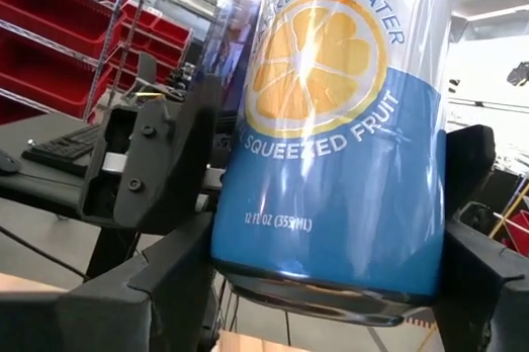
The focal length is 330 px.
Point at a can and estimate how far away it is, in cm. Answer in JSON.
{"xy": [329, 227], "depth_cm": 7.6}
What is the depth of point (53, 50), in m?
2.062
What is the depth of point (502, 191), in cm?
381.6
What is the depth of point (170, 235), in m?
0.085
